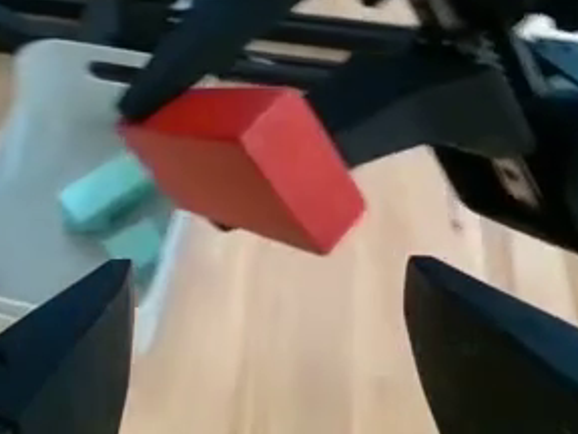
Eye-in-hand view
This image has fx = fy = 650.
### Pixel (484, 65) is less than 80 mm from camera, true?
No.

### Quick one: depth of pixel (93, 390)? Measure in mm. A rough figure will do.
It's 82 mm away.

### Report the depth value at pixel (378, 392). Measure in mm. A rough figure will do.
It's roughly 413 mm from the lens.

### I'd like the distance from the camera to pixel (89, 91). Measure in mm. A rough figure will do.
465 mm from the camera.

